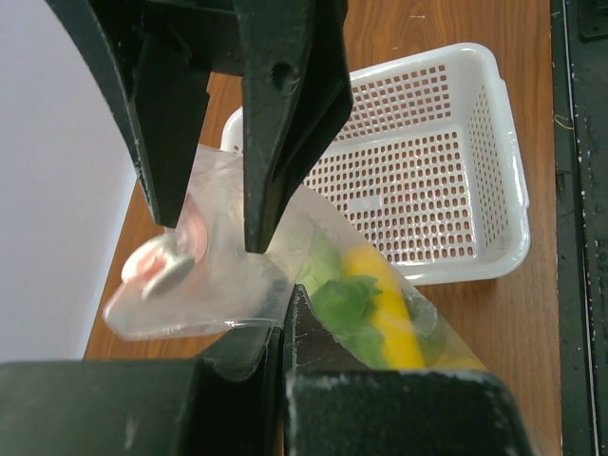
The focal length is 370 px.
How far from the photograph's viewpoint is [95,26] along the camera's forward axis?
0.378 feet

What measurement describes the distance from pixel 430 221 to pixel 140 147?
0.384 metres

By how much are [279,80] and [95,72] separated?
2.73 inches

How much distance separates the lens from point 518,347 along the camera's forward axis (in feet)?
1.270

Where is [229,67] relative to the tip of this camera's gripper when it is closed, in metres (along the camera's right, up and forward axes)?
(-0.028, 0.098, 0.019)

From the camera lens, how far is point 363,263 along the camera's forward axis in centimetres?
23.0

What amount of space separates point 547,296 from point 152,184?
1.335 ft

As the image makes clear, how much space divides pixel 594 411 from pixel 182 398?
17.73 inches

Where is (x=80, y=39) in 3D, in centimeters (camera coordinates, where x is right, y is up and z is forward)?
(-7.6, 6.3, 12.1)

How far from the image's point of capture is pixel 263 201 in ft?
0.462

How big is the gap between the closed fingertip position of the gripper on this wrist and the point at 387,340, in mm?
80

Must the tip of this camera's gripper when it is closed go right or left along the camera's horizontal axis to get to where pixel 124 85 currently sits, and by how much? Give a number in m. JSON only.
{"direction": "left", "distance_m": 0.057}

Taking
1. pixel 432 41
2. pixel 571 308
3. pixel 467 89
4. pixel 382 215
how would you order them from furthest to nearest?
1. pixel 432 41
2. pixel 382 215
3. pixel 467 89
4. pixel 571 308

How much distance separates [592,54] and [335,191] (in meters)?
0.357

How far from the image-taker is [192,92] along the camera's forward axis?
16.5cm

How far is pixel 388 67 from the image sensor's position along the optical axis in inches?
17.15

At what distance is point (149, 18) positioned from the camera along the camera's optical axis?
132 millimetres

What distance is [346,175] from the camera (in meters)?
0.532

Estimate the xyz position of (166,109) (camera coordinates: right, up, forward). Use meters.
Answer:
(-0.059, 0.050, 0.151)

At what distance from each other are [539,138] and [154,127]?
458mm

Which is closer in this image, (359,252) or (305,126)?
(305,126)

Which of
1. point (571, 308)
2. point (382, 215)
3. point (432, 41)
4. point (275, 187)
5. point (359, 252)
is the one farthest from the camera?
point (432, 41)

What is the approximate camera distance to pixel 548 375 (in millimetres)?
369

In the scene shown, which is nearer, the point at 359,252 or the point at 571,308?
the point at 359,252

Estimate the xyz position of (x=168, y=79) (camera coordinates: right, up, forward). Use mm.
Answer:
(-57, 61, 148)

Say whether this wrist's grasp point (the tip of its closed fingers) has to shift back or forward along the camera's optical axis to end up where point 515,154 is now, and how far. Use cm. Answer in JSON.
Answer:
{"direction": "forward", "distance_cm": 19.8}
